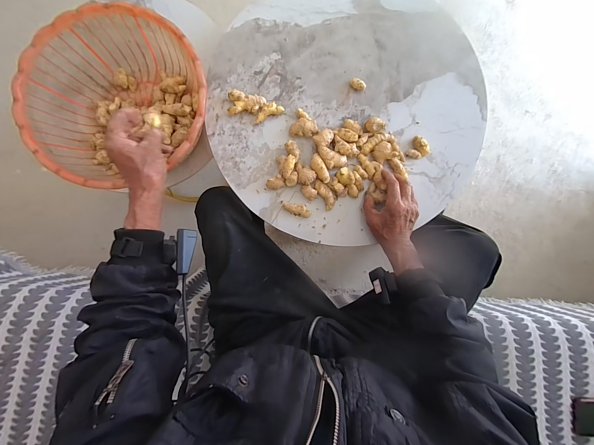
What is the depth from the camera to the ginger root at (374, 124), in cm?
50.5
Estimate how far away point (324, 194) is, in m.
0.493
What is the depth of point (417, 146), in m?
0.497
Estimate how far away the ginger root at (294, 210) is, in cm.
50.5
